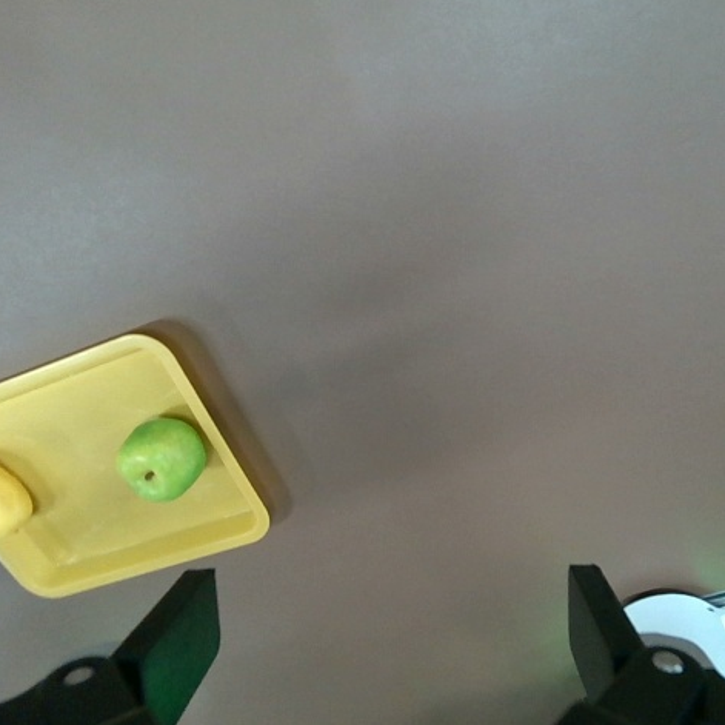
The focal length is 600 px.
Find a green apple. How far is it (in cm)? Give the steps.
Position in the image: (163, 454)
Opposite edges: (133, 488), (192, 428)
Size in the image = √((192 − 133)² + (488 − 428)²) = 84 px
Physical size ≈ 8.1 cm
Distance from the camera = focal length × physical size ÷ size in the image = 600 × 8.1 ÷ 84 = 57.9 cm
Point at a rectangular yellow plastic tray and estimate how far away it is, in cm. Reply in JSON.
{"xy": [54, 424], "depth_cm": 63.9}
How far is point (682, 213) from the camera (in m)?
0.520
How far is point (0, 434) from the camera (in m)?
0.647
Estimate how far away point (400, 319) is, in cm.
57.3
